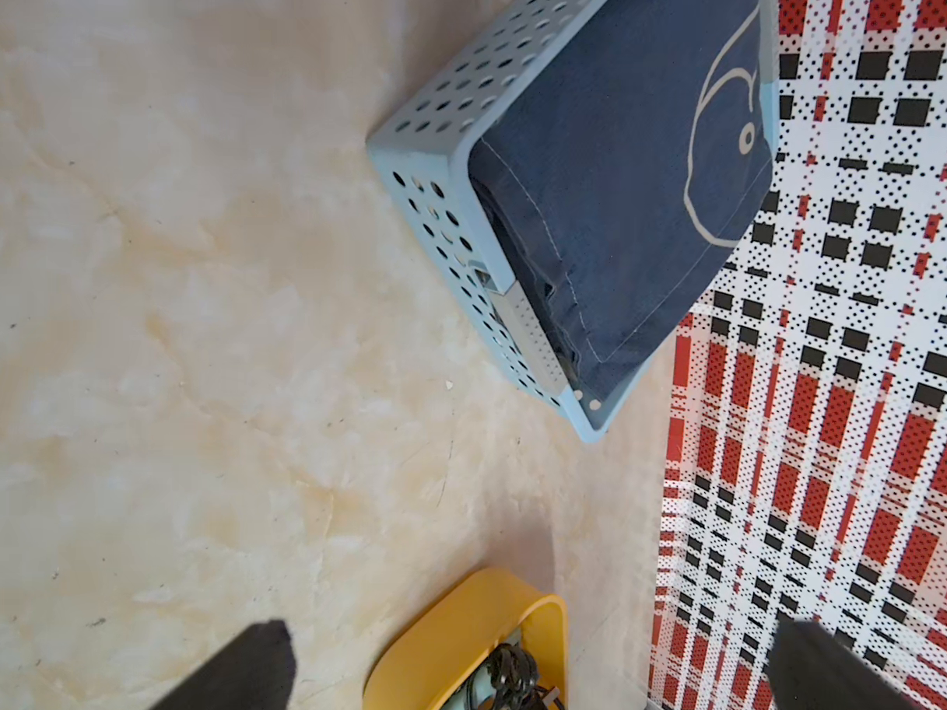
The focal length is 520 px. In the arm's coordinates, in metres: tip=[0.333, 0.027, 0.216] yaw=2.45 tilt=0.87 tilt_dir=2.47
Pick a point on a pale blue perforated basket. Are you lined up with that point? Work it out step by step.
Pale blue perforated basket: at (420, 147)
Going straight down, the gripper lands at: (151, 339)
Error right in the picture ≈ 0.100 m
Error up in the picture ≈ 0.064 m
Picture right, in the arm's axes = (cos(yaw), sin(yaw)) = (cos(2.45), sin(2.45)) = (-0.770, 0.638)
Picture up, in the arm's axes = (-sin(yaw), cos(yaw)) = (-0.638, -0.770)
Move = error right × picture right + error up × picture up = 0.100 × (-0.770, 0.638) + 0.064 × (-0.638, -0.770) = (-0.118, 0.015) m
Target = tip + move = (0.333, 0.027) + (-0.118, 0.015) = (0.215, 0.042) m
Length of the move = √((-0.118)² + 0.015²) = 0.119 m
Lined up (within 0.02 m)? 0.119 ≥ 0.02, so no
